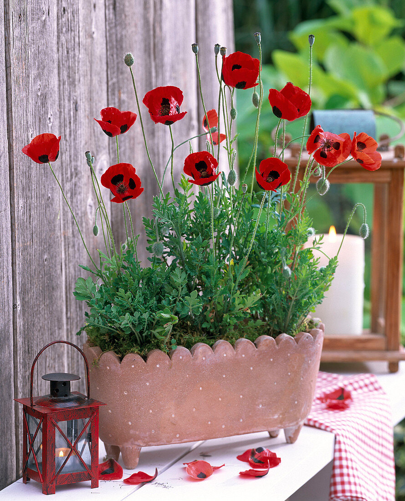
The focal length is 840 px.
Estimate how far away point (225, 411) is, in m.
1.324
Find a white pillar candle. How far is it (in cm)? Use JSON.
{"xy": [343, 285], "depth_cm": 167.7}
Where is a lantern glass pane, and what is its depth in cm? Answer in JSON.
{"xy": [36, 442], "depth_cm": 131.8}
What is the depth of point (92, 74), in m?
1.492
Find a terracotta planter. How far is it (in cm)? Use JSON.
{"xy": [204, 391], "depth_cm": 130.3}
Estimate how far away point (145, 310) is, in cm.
124.3
